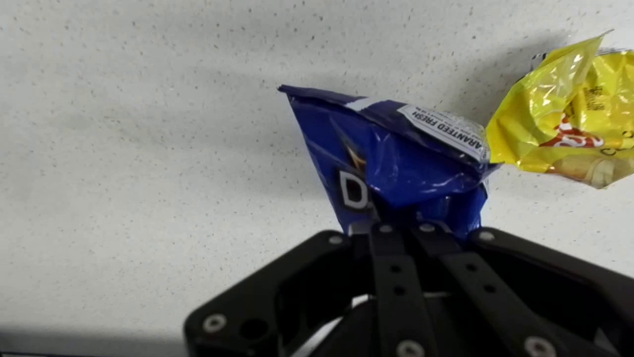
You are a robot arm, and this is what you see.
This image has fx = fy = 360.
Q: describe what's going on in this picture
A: a black gripper is reaching in from the bottom, right at a crumpled blue bag on a pale speckled surface. a crinkled yellow packet sits off to the right, and the left side of the surface is mostly empty.
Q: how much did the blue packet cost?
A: can't tell from the photo
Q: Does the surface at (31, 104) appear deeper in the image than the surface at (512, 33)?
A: Yes
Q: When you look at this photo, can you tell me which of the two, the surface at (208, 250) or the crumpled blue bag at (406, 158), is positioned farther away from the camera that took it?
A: Of the surface at (208, 250) and the crumpled blue bag at (406, 158), the more distant from the viewpoint is the surface at (208, 250).
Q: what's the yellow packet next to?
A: it's next to a crumpled blue bag.
